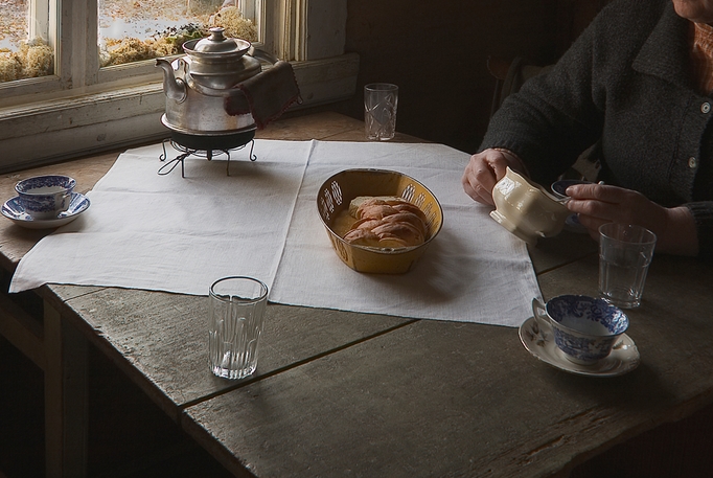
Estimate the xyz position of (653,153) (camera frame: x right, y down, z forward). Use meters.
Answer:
(0.59, -0.17, 2.13)

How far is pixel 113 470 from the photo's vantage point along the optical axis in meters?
2.57

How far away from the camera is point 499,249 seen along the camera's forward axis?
1.85 metres

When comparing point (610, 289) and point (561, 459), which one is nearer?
point (561, 459)

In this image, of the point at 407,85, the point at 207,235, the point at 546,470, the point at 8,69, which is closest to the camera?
the point at 546,470

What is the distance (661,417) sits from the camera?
1.40 m

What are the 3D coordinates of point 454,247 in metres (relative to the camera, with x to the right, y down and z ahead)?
(0.17, 0.01, 1.85)

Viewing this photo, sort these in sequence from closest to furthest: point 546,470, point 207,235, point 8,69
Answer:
point 546,470 → point 207,235 → point 8,69

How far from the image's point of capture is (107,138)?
2353mm

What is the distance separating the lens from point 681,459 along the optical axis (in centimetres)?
214

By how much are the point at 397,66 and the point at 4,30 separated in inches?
42.5

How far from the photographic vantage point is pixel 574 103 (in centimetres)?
228

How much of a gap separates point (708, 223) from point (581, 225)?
21 cm

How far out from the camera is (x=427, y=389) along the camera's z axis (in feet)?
4.68

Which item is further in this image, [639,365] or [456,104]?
[456,104]

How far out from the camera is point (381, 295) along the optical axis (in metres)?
1.67

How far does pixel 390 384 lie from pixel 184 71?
3.10 feet

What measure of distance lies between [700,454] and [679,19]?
85 centimetres

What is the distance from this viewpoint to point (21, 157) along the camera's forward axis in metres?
2.22

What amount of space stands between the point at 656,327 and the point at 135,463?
1442 millimetres

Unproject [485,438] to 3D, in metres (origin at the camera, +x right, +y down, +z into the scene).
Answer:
(0.16, 0.24, 1.33)

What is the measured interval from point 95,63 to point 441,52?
104 centimetres

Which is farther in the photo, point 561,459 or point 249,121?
point 249,121
